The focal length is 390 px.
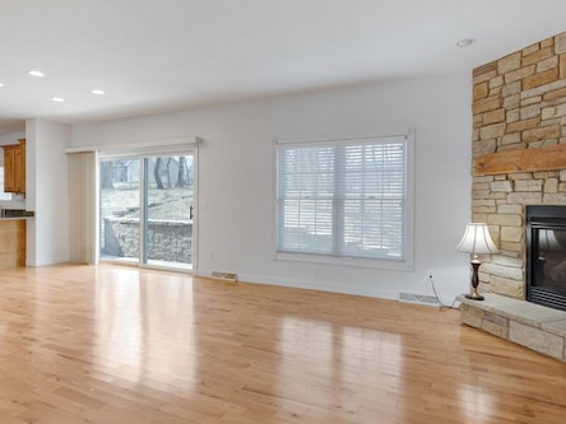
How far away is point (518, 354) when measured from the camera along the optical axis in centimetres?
316

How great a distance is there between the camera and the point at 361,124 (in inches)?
198

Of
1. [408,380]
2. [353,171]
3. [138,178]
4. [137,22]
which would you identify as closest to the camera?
[408,380]

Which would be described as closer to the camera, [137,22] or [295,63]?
[137,22]

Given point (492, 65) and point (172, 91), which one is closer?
point (492, 65)

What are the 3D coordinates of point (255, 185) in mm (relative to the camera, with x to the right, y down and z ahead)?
(-406, -394, 5775)

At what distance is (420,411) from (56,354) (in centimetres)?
267

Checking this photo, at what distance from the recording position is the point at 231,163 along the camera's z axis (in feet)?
19.6

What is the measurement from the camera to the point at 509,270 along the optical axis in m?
4.01

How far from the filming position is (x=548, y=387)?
2.60 meters

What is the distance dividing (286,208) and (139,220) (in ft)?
9.75

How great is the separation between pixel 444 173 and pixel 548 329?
2.04 metres

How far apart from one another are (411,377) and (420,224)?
2.36 meters

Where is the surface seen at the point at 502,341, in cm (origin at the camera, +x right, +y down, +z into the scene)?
(194, 115, 346)

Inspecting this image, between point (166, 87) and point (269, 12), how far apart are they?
2.47 metres

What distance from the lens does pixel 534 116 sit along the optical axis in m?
3.78

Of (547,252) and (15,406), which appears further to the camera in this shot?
(547,252)

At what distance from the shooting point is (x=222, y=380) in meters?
2.63

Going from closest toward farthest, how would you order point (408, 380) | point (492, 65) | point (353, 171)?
point (408, 380) → point (492, 65) → point (353, 171)

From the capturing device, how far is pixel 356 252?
16.7 ft

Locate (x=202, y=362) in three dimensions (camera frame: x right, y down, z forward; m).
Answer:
(-0.61, 1.13, 2.92)

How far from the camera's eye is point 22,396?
2.38 metres

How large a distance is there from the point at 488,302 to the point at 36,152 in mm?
7412
